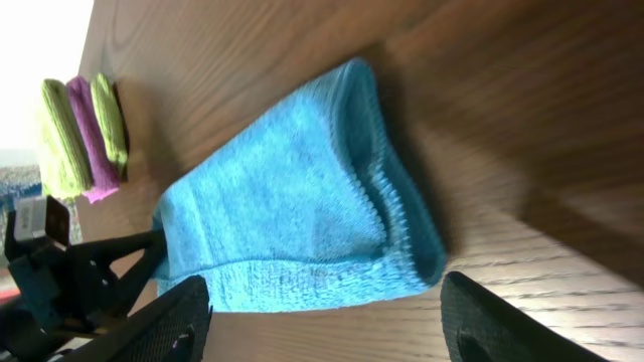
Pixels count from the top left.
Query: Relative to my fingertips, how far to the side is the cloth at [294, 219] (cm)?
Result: left by 1.3
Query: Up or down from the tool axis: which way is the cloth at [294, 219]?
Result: down
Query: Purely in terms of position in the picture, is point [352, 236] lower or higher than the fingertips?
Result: higher
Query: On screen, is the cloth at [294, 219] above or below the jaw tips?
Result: above
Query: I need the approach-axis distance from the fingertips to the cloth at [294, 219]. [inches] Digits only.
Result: 3.0
